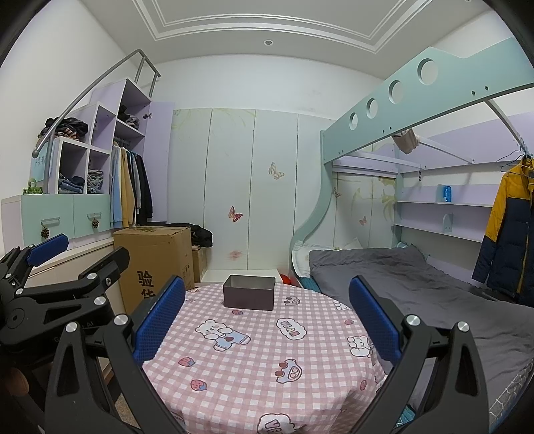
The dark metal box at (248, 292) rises sixty-five millimetres from the table.
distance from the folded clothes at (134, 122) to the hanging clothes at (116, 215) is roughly eight hundred forty-two millimetres
